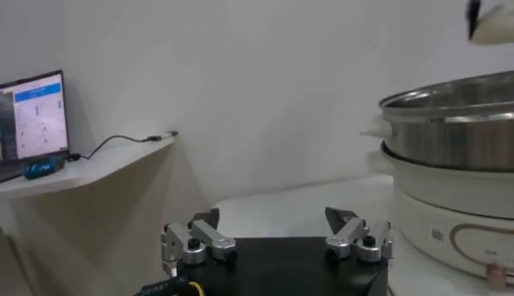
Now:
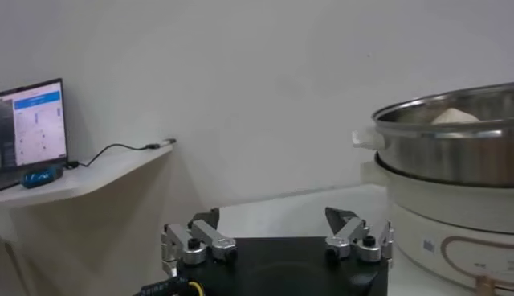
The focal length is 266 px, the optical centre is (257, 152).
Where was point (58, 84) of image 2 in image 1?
[58, 76]
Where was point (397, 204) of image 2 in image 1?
[404, 193]
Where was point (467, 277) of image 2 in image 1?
[477, 265]
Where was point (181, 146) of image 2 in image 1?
[183, 138]
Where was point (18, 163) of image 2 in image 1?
[20, 156]
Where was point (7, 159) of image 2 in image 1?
[8, 152]
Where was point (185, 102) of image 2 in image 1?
[186, 94]
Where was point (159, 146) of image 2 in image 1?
[161, 138]
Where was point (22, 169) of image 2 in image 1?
[23, 161]
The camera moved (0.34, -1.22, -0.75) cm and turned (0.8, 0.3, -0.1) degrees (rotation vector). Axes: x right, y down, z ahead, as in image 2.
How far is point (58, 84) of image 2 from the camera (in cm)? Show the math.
Same point in image 1: (58, 76)
Lens distortion: small
Corrected for the turn = (58, 76) rotated by (-0.8, -0.3, 0.1) degrees = (57, 79)
Shift in y = 79 - 84 = -5 px, too small to triangulate
Depth ~ 76.9 cm
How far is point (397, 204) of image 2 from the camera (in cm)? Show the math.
Same point in image 1: (404, 193)
Lens distortion: small
Corrected for the turn = (404, 193) rotated by (-0.8, -0.3, 0.1) degrees = (402, 197)
Shift in y = 197 - 204 = -7 px, too small to triangulate
Depth ~ 39.1 cm
